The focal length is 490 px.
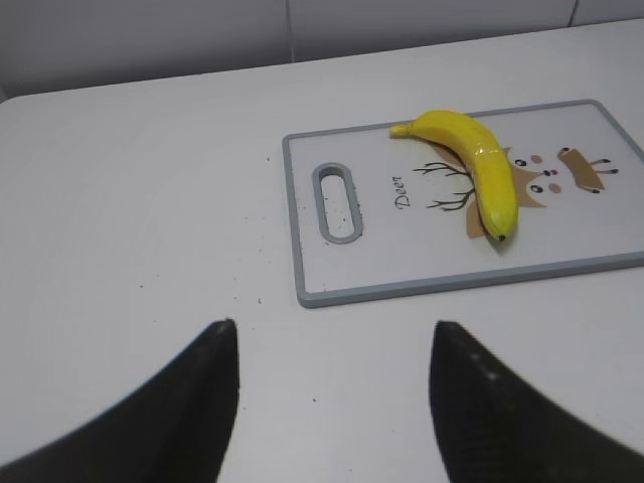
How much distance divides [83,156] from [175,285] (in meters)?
0.227

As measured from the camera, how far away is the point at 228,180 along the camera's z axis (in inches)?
20.20

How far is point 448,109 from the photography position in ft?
1.895

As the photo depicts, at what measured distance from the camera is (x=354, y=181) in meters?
0.494

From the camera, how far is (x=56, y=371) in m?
0.378

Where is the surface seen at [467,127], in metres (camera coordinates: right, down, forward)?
(0.144, -0.097, 0.493)

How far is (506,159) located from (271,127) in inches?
10.23

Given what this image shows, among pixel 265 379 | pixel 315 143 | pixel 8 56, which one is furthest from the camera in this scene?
pixel 8 56

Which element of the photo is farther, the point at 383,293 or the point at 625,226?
the point at 625,226

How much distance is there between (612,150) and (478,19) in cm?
28.5

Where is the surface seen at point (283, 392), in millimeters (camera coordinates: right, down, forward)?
(-28, 121, 357)

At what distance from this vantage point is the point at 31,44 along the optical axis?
0.628 m

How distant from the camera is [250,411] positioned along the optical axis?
0.349 meters

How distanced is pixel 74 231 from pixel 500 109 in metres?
0.472

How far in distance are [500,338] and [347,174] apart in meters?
0.214

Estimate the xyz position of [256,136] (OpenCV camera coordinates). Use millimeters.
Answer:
(-75, -100, 561)

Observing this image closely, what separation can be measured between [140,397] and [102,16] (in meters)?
0.651

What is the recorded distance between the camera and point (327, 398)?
352 millimetres

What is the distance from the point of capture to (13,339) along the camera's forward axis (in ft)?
1.311

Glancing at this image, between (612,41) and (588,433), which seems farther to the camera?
(612,41)

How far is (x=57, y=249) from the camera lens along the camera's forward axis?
0.462 meters

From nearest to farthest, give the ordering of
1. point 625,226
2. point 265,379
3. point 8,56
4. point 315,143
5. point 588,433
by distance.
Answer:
point 588,433, point 265,379, point 625,226, point 315,143, point 8,56

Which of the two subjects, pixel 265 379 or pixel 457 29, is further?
pixel 457 29
